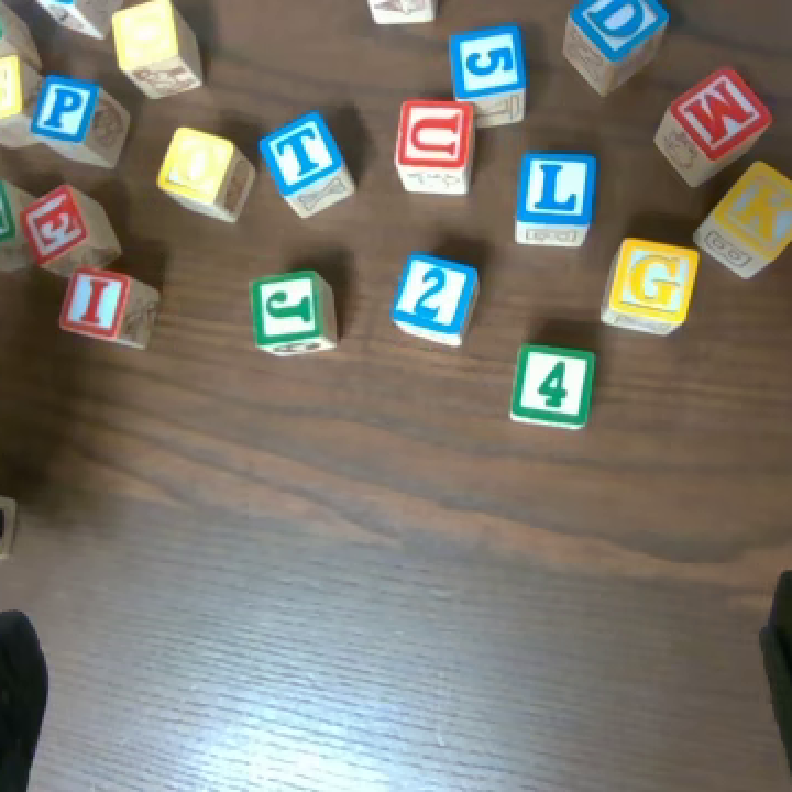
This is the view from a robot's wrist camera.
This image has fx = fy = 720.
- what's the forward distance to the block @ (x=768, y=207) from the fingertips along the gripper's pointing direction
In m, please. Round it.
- 0.21 m
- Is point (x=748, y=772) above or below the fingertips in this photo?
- below
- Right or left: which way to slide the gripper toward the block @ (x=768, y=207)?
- right
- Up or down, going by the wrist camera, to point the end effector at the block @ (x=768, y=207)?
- up
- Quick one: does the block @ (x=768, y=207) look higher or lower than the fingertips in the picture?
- higher
